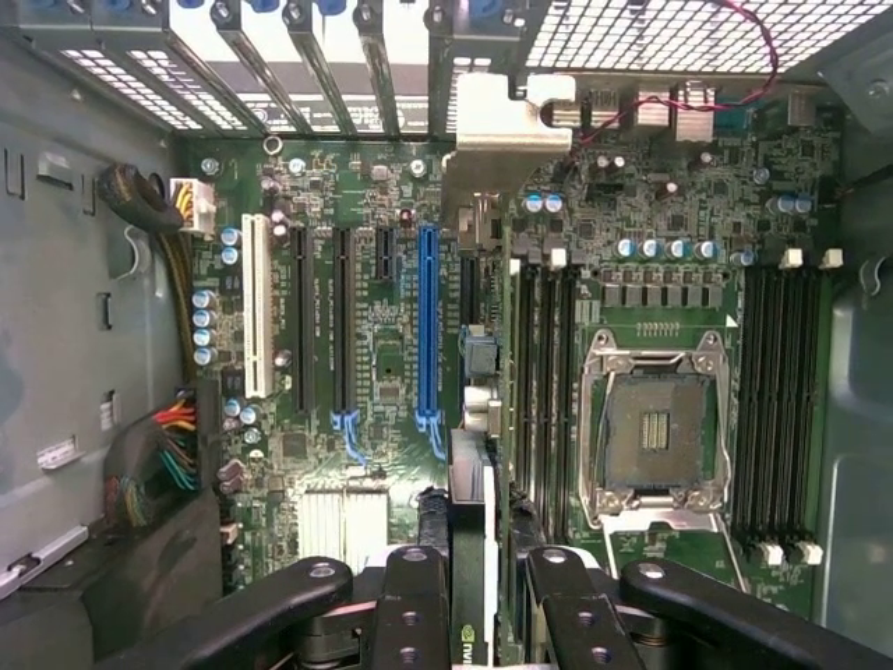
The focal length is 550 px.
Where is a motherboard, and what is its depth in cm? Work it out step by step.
Pixel: (643, 299)
Edge pixels: (222, 392), (824, 361)
Size in pixels = sqrt((824 - 222)^2 + (392 - 361)^2) = 603 px
True size: about 30.5 cm
Depth = focal length * true size / size in pixels = 550 * 30.5 / 603 = 27.8 cm
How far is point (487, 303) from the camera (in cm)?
27.1
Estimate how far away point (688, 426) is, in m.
0.28
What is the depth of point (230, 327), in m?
0.27
